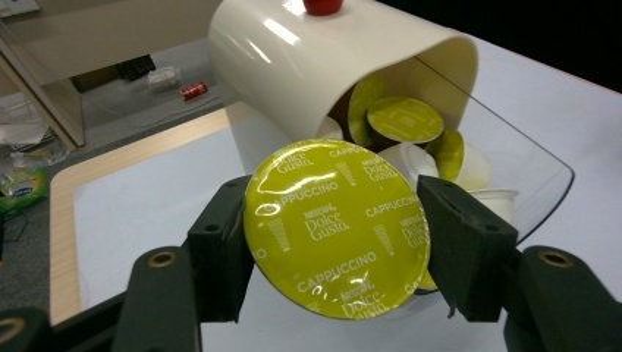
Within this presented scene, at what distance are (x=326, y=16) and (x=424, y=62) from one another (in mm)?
81

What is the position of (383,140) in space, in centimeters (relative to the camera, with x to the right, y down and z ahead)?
(5.1, -2.4, 21.7)

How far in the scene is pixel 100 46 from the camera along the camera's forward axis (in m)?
1.339

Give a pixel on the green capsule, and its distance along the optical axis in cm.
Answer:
(338, 226), 8.7 cm

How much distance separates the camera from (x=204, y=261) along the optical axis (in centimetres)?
7.0

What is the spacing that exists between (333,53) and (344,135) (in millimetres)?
85

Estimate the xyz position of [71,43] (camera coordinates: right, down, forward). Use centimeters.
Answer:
(-97.2, -53.9, 128.4)

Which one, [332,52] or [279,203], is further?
[332,52]

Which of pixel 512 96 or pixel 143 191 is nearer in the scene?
pixel 143 191

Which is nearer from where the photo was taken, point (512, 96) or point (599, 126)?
point (599, 126)

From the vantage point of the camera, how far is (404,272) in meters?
0.084

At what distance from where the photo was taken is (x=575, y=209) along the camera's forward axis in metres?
0.333

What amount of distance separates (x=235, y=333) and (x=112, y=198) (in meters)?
0.240

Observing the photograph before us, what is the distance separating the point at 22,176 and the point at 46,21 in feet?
2.184

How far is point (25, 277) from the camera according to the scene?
3.504ft

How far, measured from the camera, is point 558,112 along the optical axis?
442 mm

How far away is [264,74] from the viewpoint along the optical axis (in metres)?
0.184

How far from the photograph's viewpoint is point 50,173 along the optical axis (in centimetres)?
139.0
